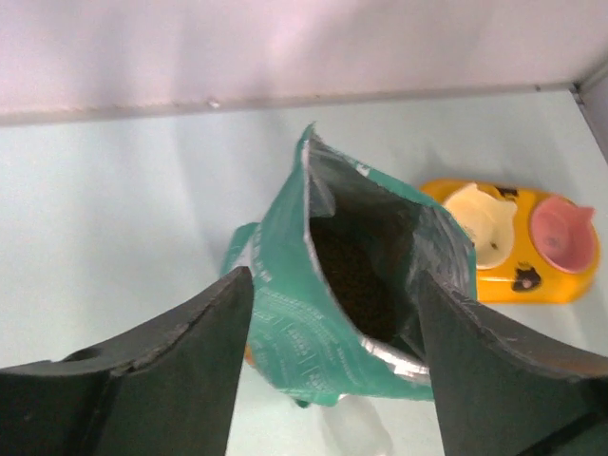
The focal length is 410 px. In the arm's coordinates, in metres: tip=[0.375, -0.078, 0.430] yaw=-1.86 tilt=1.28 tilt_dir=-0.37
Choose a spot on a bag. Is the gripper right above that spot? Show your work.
Bag: at (345, 323)
Where the gripper would land: (280, 336)
Gap right in the image ≈ 0.025 m
Gap up in the image ≈ -0.004 m
Image right, in the arm's axes = (cos(yaw), sin(yaw)) = (cos(-1.86), sin(-1.86)) = (-0.285, -0.958)
Image up, in the arm's axes = (-sin(yaw), cos(yaw)) = (0.958, -0.285)
Move = gap right × image right + gap up × image up = 0.025 × (-0.285, -0.958) + (-0.004) × (0.958, -0.285) = (-0.011, -0.023) m
Target = tip + move = (0.375, -0.078) + (-0.011, -0.023) = (0.364, -0.101) m
Distance to move = √((-0.011)² + (-0.023)²) = 0.025 m
Lined up (within 0.02 m)? 0.025 ≥ 0.02, so no
